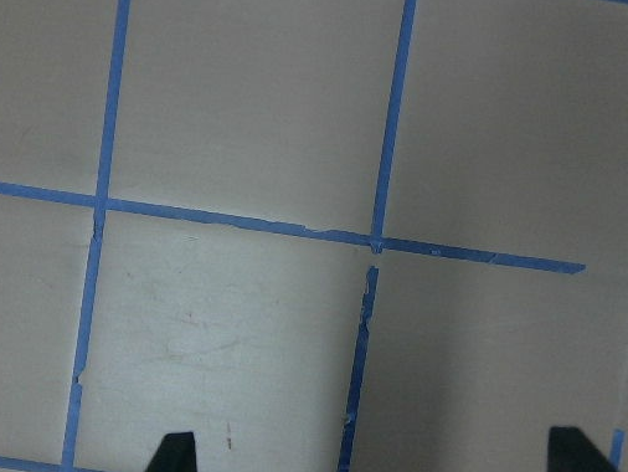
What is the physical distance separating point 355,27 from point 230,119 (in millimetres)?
133

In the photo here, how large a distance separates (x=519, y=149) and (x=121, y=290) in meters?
0.37

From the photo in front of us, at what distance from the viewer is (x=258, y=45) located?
49.3cm

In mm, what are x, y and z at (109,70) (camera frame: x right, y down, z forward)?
(-174, -141, 494)

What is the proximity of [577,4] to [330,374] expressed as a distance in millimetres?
386

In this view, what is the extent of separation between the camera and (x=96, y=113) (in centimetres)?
49.6

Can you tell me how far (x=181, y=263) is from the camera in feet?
1.65

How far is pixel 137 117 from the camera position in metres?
0.50

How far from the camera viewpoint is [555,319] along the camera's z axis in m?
0.51

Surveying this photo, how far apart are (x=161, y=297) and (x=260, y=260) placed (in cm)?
9.1

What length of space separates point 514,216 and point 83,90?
0.39m

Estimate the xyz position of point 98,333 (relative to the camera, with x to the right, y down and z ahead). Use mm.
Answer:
(-188, 85, 506)

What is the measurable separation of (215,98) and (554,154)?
298 millimetres

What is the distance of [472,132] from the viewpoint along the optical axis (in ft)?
1.63

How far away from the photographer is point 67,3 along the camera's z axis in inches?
19.33

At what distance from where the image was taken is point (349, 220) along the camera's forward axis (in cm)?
50.1

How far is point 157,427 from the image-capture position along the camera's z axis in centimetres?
51.0

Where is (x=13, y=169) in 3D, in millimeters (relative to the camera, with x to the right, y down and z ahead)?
(-258, -57, 498)
